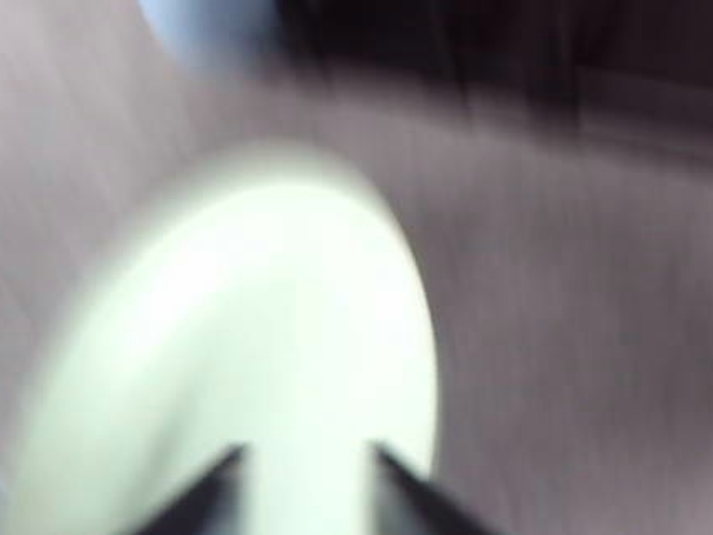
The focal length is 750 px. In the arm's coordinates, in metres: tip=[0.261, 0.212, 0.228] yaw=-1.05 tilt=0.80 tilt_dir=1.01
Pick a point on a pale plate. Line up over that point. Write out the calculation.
Pale plate: at (246, 353)
Spot straight below the gripper: (533, 524)
Error right in the picture ≈ -0.089 m
Error up in the picture ≈ 0.062 m
Picture right, in the arm's axes = (cos(yaw), sin(yaw)) = (cos(-1.05), sin(-1.05)) = (0.498, -0.867)
Picture up, in the arm's axes = (-sin(yaw), cos(yaw)) = (0.867, 0.498)
Move = error right × picture right + error up × picture up = -0.089 × (0.498, -0.867) + 0.062 × (0.867, 0.498) = (0.009, 0.108) m
New position = tip + move = (0.261, 0.212) + (0.009, 0.108) = (0.270, 0.320) m
Length of the move = √(0.009² + 0.108²) = 0.108 m
Lined up already (within 0.02 m)? 0.108 ≥ 0.02, so no
